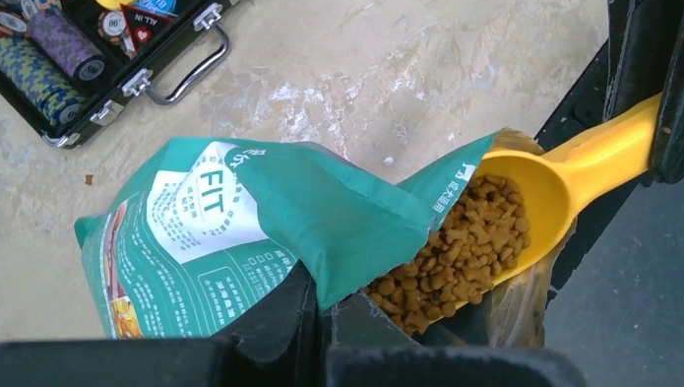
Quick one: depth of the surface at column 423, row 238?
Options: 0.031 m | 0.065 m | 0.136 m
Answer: 0.136 m
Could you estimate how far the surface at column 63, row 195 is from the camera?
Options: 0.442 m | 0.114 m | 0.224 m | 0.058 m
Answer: 0.442 m
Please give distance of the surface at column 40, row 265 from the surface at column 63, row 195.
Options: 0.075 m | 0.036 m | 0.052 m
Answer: 0.075 m
